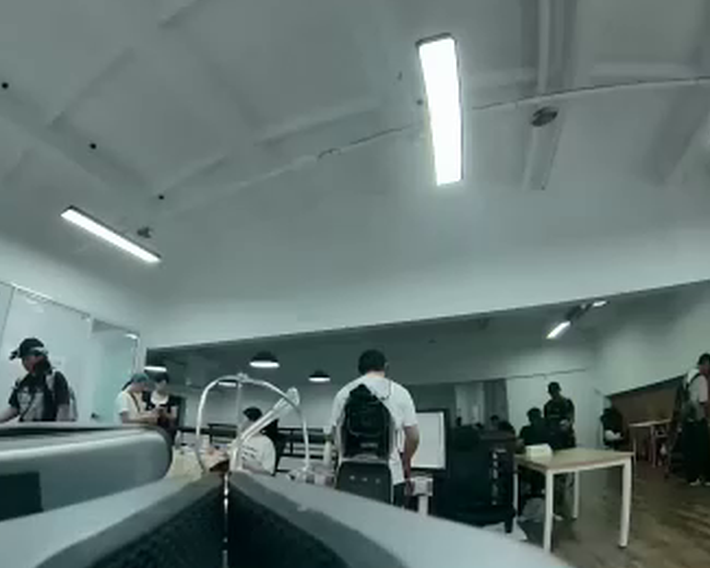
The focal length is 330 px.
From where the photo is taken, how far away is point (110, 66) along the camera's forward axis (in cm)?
190.4

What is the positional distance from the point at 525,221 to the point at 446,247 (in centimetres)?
86.4

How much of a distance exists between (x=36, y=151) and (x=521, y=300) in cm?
489.1

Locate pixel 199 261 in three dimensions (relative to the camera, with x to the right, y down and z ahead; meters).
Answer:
(-2.071, -0.349, 4.167)

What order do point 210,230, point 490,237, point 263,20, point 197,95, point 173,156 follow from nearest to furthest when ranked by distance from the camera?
1. point 263,20
2. point 197,95
3. point 173,156
4. point 490,237
5. point 210,230

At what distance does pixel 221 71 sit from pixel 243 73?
180mm

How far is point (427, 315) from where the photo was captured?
3.420 metres

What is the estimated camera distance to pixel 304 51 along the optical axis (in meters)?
2.368

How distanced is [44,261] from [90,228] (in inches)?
42.09

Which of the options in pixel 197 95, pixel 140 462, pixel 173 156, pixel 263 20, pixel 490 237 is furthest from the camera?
pixel 490 237

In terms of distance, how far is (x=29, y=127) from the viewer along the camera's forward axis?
189.8cm

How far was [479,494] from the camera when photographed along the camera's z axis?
2.517m

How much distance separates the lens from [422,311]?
3443 millimetres

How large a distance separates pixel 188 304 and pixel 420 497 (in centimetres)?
352.9

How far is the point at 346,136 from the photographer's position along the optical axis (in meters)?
3.172

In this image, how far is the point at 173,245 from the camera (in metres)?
4.160

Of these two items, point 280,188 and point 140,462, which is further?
point 280,188

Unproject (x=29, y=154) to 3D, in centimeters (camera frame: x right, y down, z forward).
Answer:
(-297.0, -141.5, 206.6)

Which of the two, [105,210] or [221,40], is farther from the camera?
[105,210]

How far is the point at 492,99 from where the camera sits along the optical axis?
109.75 inches

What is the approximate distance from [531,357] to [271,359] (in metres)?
4.530

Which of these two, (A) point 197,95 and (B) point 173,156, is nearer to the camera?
(A) point 197,95

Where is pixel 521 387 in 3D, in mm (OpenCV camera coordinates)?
(3060, 1753, 5981)
